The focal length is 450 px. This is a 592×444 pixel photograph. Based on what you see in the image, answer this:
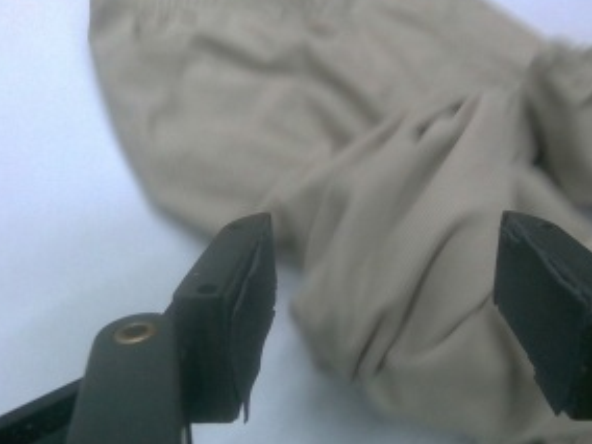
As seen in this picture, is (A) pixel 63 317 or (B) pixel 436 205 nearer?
(B) pixel 436 205

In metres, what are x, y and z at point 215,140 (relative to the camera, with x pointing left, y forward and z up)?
(0.038, 0.224, 0.039)

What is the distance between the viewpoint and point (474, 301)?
10.6 centimetres

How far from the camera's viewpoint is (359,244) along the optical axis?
13.1cm

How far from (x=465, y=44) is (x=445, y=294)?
10.22 inches

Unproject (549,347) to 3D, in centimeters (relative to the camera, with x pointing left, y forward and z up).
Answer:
(-4.3, 7.3, -2.1)

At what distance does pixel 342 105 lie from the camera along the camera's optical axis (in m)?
0.245

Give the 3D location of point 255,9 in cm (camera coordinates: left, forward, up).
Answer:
(2.6, 29.7, 13.8)

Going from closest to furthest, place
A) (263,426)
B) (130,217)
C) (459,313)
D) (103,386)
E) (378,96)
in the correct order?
(103,386) → (459,313) → (263,426) → (130,217) → (378,96)

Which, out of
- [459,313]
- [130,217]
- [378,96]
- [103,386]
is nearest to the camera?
[103,386]

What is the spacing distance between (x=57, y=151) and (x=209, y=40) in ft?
0.340

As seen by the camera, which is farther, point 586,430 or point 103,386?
point 586,430

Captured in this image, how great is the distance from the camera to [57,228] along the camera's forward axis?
0.193 m

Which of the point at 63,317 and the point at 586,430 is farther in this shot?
the point at 63,317

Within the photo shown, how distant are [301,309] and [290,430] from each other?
4.3 centimetres

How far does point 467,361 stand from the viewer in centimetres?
10.5

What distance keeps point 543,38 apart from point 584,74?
163 mm

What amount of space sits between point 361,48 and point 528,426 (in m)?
0.239

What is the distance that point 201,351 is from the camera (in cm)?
7.1

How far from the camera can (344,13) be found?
0.307m

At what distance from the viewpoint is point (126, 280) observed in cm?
18.1

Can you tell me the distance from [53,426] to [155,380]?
2.0 centimetres

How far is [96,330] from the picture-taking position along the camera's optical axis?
0.168m
